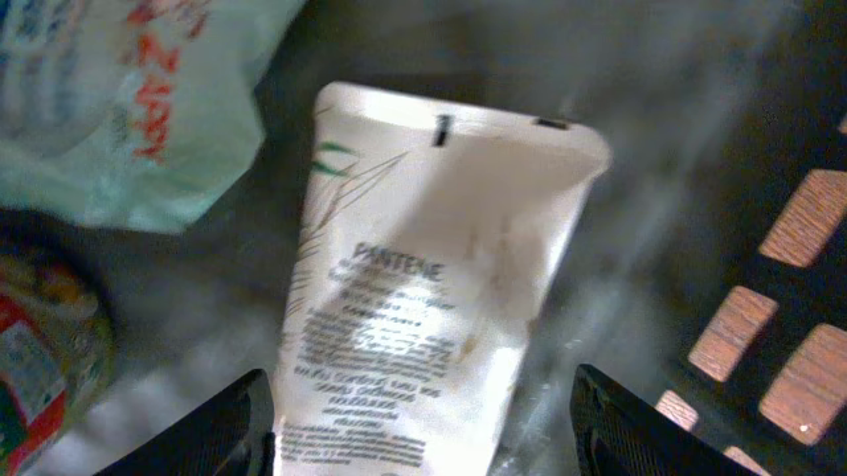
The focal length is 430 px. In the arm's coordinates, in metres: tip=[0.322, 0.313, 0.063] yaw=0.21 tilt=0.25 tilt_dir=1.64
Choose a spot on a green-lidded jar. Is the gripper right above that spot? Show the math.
Green-lidded jar: pixel (57, 349)
Going straight down, the gripper lands at: (419, 351)
Error right in the image ≈ -0.096 m
Error up in the image ≈ -0.001 m
Image right, in the arm's axes = (cos(yaw), sin(yaw)) = (cos(0.21), sin(0.21)) = (0.978, 0.208)
Image up, in the arm's axes = (-sin(yaw), cos(yaw)) = (-0.208, 0.978)
Move = error right × image right + error up × image up = -0.096 × (0.978, 0.208) + (-0.001) × (-0.208, 0.978) = (-0.094, -0.021) m
Target = tip + move = (0.322, 0.313) + (-0.094, -0.021) = (0.228, 0.292) m
Length of the move = √((-0.094)² + (-0.021)²) = 0.096 m
Lined up (within 0.02 m)? 0.096 ≥ 0.02, so no
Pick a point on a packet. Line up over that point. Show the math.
Packet: pixel (451, 183)
Going straight down, the gripper lands at: (419, 351)
Error right in the image ≈ 0.007 m
Error up in the image ≈ 0.044 m
Image right, in the arm's axes = (cos(yaw), sin(yaw)) = (cos(0.21), sin(0.21)) = (0.978, 0.208)
Image up, in the arm's axes = (-sin(yaw), cos(yaw)) = (-0.208, 0.978)
Move = error right × image right + error up × image up = 0.007 × (0.978, 0.208) + 0.044 × (-0.208, 0.978) = (-0.002, 0.044) m
Target = tip + move = (0.322, 0.313) + (-0.002, 0.044) = (0.320, 0.357) m
Length of the move = √((-0.002)² + 0.044²) = 0.044 m
Lined up before the move (within 0.02 m)? 0.044 ≥ 0.02, so no
